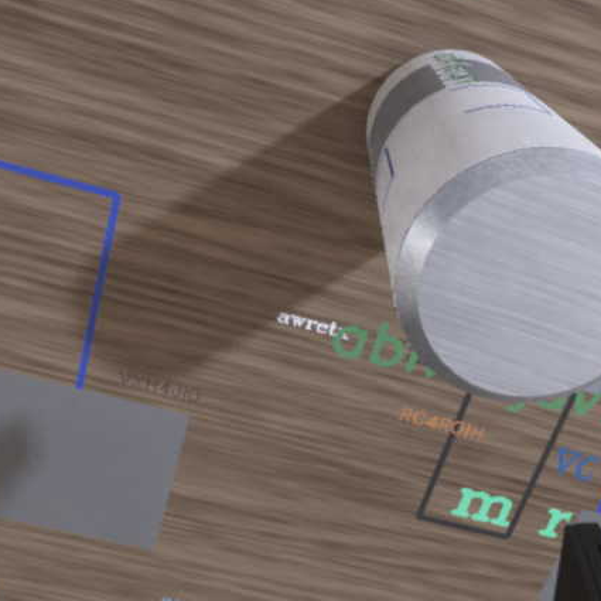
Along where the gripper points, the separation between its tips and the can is 2in.
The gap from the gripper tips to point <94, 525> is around 10in.
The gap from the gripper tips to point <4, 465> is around 10in.
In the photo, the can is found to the right of the gripper.
